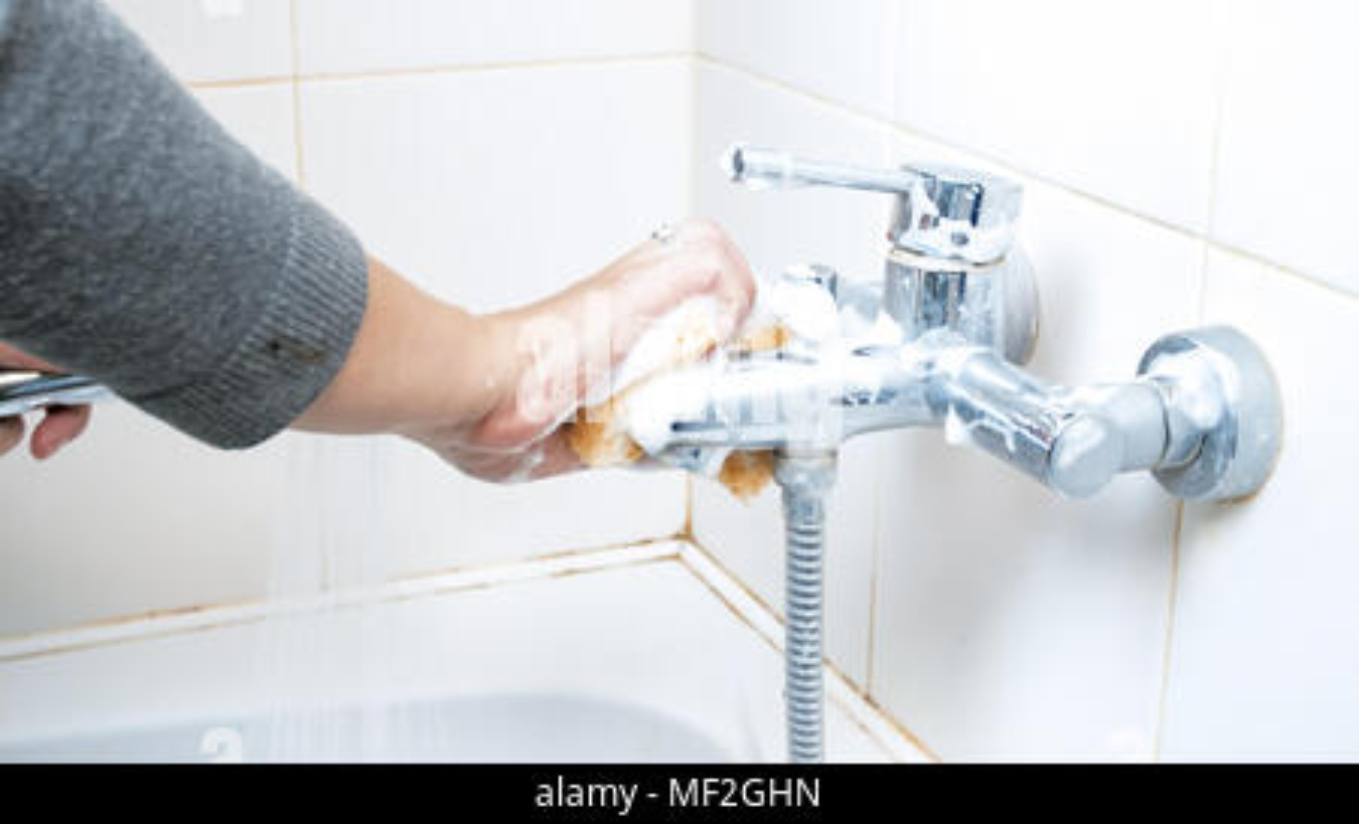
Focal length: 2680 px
Of pixel (224, 475) and the flexible metal hose @ (804, 602), the camera is farther from pixel (224, 475).
The distance of the chrome faucet @ (946, 381) from pixel (224, 475) is about 45 centimetres.
The distance from the camera to the chrome faucet @ (946, 381) comes out to 97 centimetres.
Looking at pixel (143, 517) and pixel (1097, 324), what sits nearer the lens is pixel (1097, 324).
The distance from the camera to pixel (798, 541) is 104 centimetres.
Pixel (143, 517) and the flexible metal hose @ (804, 602) sit about 38 centimetres from each other.
The Euclidean distance from pixel (798, 541) to pixel (1097, 324) measures 15 centimetres.
